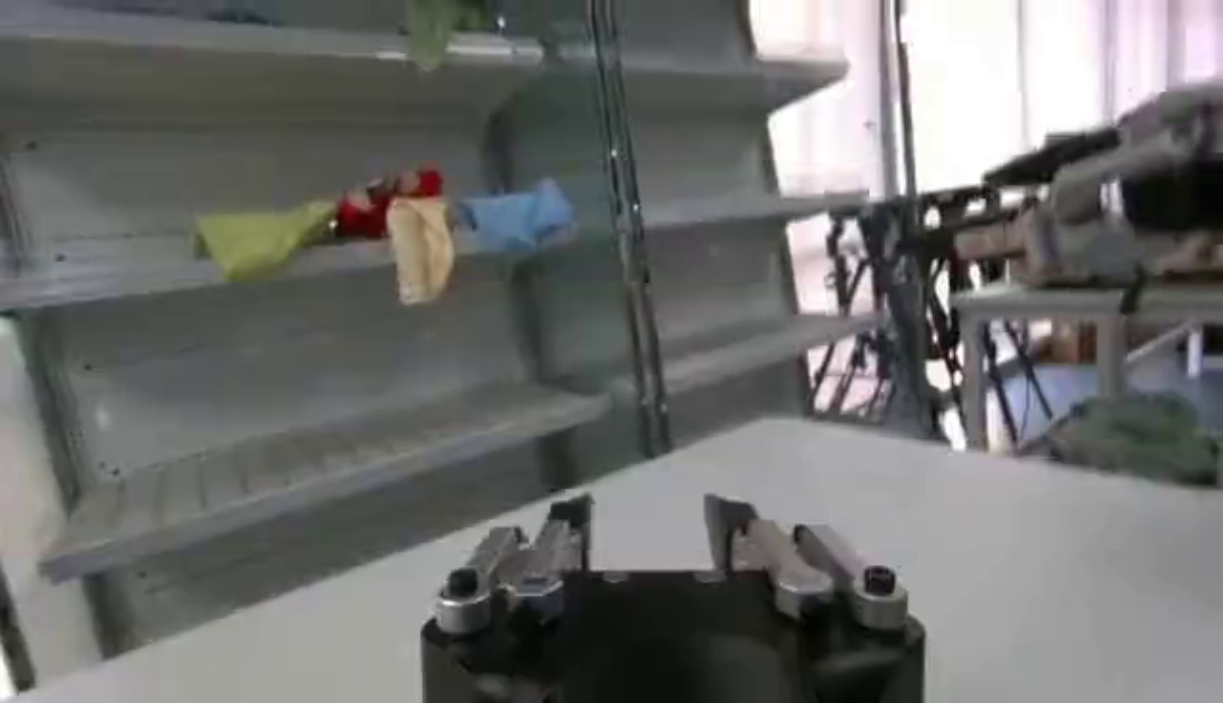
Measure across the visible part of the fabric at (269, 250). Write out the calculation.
Physical size ≈ 8.9 cm
Edges: (264, 212), (272, 271)
Size in pixels = sqrt((272 - 264)^2 + (271 - 212)^2) = 60 px
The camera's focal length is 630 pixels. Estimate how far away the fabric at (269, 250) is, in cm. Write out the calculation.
Depth = focal length * physical size / size in pixels = 630 * 8.9 / 60 = 93.5 cm
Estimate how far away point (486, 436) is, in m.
1.151
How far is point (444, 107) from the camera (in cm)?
141.5
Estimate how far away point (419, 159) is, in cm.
143.1
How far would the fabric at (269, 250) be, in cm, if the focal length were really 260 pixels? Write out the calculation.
Depth = focal length * physical size / size in pixels = 260 * 8.9 / 60 = 38.6 cm
